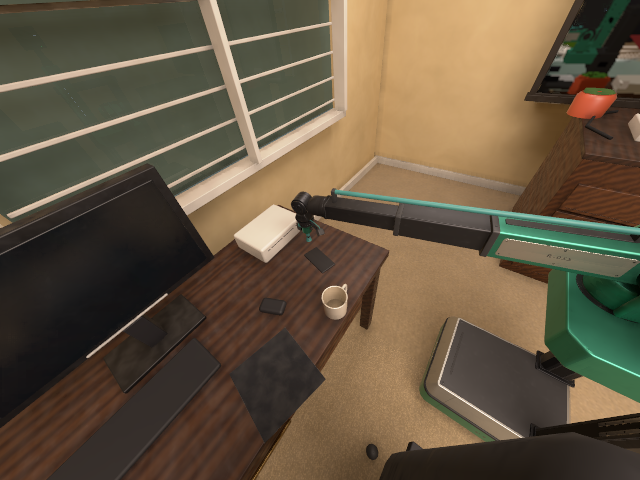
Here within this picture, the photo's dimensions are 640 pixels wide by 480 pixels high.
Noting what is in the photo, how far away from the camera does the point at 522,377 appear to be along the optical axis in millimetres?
1065

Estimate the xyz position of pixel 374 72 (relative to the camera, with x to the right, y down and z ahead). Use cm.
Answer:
(56.0, -172.2, 231.1)

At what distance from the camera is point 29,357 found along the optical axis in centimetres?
52.5

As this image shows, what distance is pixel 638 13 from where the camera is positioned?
1.240 m

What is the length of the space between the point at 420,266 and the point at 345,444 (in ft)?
4.232

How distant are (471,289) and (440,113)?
1817 millimetres

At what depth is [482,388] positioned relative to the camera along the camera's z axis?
1049mm

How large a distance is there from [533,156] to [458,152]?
0.627 m

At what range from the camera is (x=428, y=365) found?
4.104ft

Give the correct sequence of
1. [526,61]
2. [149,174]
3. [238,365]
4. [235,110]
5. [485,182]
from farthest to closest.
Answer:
[485,182]
[526,61]
[235,110]
[238,365]
[149,174]

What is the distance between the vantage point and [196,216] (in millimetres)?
1322

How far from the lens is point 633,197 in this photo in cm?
111.1

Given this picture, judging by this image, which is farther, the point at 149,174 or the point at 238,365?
the point at 238,365

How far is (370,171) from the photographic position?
2.956 metres

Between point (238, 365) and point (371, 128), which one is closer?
point (238, 365)

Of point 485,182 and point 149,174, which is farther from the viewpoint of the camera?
point 485,182

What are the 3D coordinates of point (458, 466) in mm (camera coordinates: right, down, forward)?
(101, 164, 163)

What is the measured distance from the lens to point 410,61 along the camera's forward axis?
2217mm

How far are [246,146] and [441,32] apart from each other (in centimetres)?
208.0

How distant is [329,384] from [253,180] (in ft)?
4.562

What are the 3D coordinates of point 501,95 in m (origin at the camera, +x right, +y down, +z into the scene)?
(1.608, -1.280, 1.991)

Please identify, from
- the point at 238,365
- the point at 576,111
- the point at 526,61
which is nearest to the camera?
the point at 238,365

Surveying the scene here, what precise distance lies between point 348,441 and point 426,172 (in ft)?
8.987
